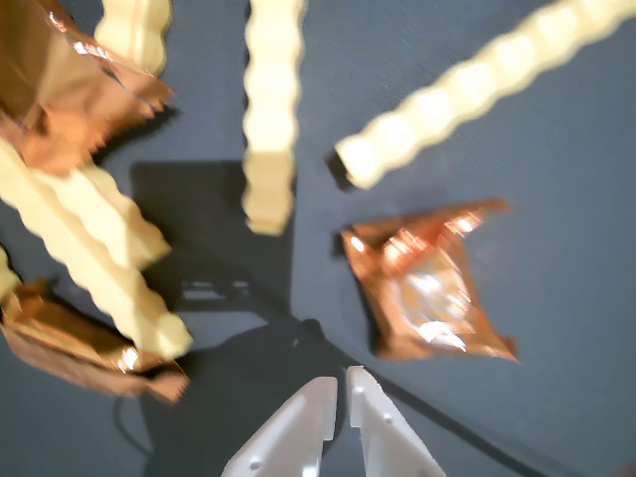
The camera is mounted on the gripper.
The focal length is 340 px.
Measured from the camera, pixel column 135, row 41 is nine centimetres away.
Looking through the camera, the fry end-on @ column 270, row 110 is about ten centimetres away.
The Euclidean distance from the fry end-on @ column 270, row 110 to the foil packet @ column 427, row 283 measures seven centimetres.
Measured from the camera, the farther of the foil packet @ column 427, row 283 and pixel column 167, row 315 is pixel column 167, row 315.
